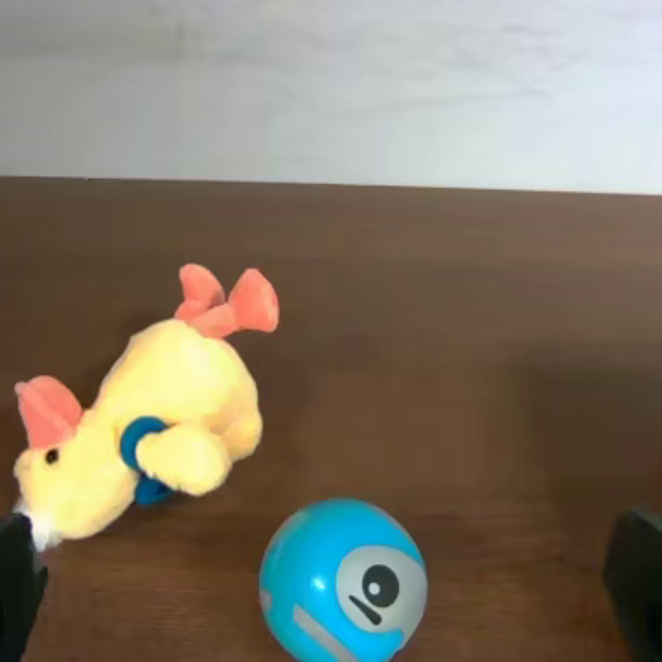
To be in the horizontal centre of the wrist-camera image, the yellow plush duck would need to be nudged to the right.
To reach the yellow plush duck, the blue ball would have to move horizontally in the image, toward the left.
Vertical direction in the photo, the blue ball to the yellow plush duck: up.
